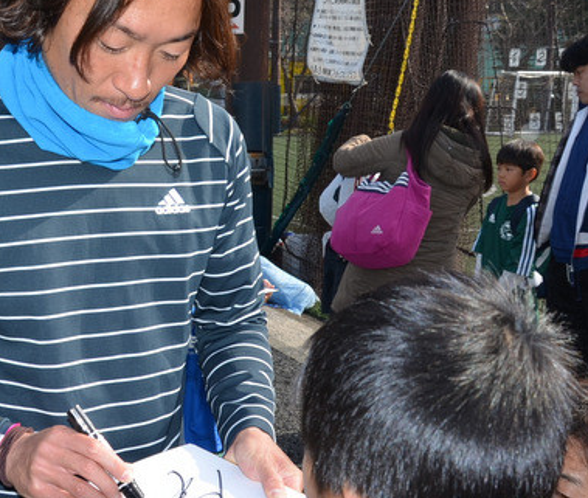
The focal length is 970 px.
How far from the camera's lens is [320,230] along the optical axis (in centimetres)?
816

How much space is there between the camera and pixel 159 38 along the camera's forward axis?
1.37m

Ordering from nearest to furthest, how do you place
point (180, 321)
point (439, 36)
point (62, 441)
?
point (62, 441) < point (180, 321) < point (439, 36)

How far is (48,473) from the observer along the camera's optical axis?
47.8 inches

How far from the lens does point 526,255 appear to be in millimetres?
4994

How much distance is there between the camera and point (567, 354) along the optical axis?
1150 millimetres

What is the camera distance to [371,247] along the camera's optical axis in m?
4.30

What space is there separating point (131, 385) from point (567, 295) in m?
3.51

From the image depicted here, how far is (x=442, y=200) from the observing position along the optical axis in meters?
4.44

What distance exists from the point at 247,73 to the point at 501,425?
6357mm

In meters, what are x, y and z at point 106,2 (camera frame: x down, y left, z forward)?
(-0.33, 0.25, 1.30)

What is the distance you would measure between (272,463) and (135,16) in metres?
0.68

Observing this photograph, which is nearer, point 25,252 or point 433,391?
point 433,391

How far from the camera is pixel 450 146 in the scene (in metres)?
4.27

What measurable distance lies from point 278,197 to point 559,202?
9743mm

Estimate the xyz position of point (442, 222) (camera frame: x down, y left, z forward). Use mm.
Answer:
(-121, -685, 4490)

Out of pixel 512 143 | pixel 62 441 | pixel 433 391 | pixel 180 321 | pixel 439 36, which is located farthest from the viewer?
pixel 439 36

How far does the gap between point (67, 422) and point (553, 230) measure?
3581mm

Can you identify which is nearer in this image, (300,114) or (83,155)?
(83,155)

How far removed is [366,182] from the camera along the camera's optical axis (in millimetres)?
4447

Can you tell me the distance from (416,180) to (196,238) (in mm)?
2899

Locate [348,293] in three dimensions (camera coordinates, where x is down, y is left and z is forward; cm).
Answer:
(21, -25, 453)

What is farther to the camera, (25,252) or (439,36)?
(439,36)
